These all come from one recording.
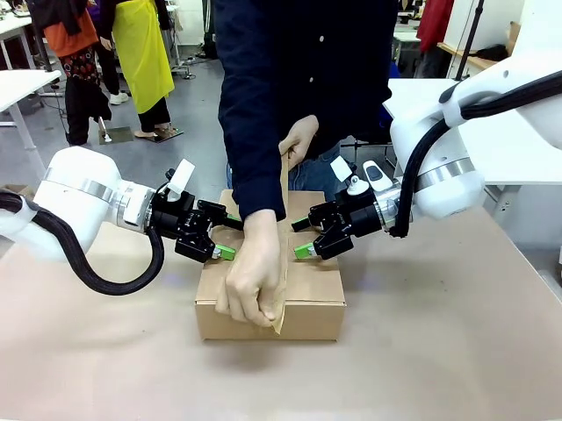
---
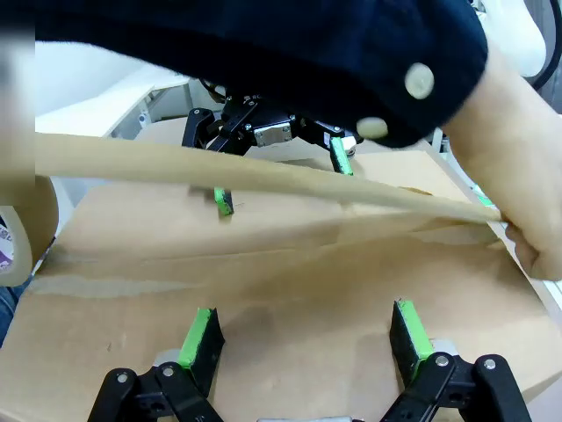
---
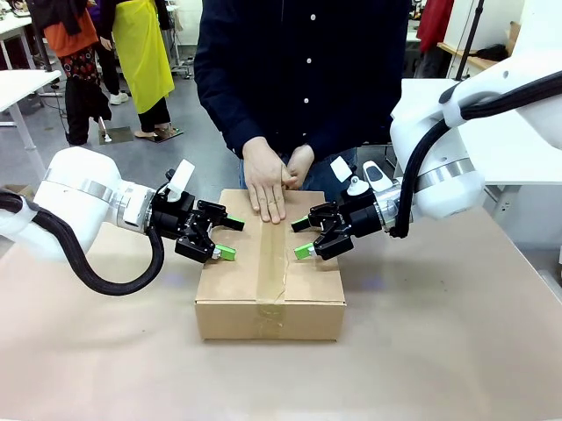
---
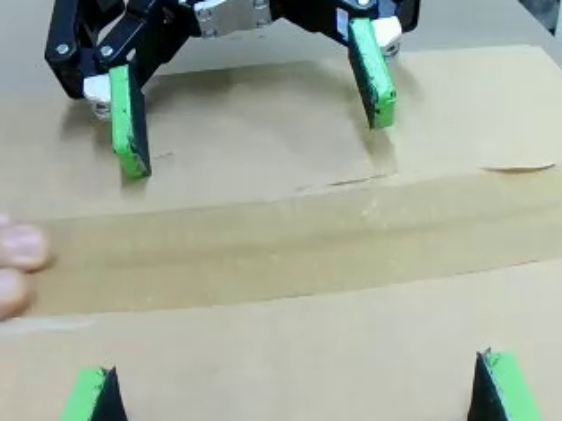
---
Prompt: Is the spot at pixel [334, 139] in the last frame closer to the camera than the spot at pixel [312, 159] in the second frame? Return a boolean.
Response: True

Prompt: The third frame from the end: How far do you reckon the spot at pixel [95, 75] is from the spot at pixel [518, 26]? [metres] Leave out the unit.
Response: 2.5

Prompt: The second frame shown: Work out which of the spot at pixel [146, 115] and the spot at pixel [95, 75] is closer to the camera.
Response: spot at pixel [146, 115]

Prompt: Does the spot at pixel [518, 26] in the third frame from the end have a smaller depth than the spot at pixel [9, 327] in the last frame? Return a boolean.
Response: False

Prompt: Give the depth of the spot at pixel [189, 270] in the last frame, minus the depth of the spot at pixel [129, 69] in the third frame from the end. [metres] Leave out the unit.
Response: -2.1

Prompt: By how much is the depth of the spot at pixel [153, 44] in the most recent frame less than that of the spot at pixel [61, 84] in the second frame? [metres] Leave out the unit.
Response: 1.2

